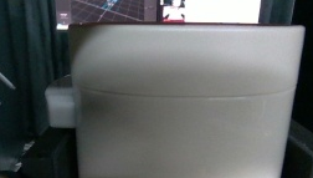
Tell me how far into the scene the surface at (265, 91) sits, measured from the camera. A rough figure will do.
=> 6 centimetres
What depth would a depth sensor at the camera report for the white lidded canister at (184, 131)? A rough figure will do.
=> 6 centimetres
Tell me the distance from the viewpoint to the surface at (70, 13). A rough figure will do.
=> 154 centimetres
